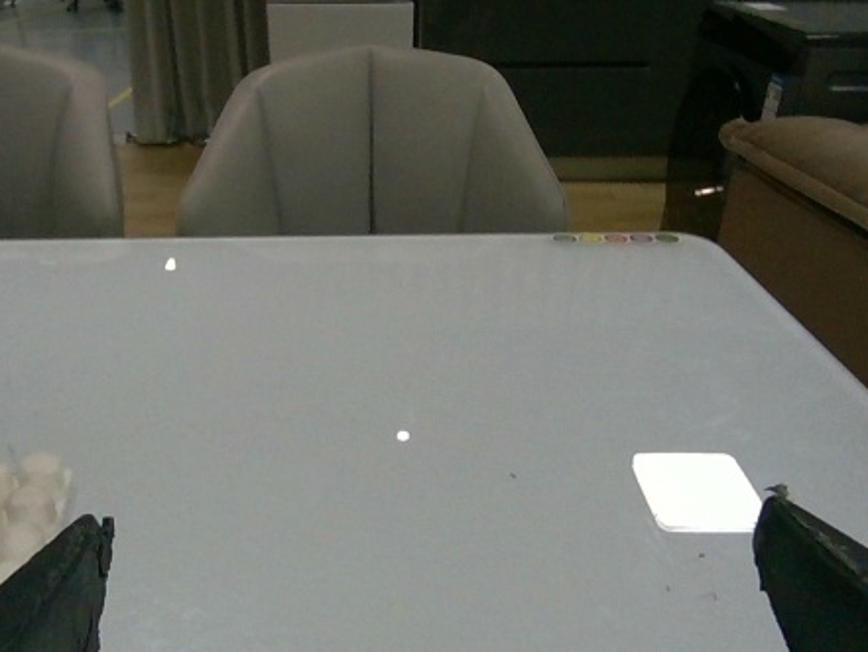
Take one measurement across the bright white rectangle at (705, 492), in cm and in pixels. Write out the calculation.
True size ≈ 7.4 cm
Edge pixels: (644, 492), (756, 492)
Size in the image = 756 - 644 = 112 px
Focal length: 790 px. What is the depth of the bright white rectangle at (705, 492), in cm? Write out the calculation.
Distance from the camera = focal length * true size / size in the image = 790 * 7.4 / 112 = 52.2 cm
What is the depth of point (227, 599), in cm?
43.0
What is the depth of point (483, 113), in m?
0.963
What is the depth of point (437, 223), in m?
0.984
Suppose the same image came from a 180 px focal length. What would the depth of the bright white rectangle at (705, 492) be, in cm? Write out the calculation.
Distance from the camera = focal length * true size / size in the image = 180 * 7.4 / 112 = 11.9 cm
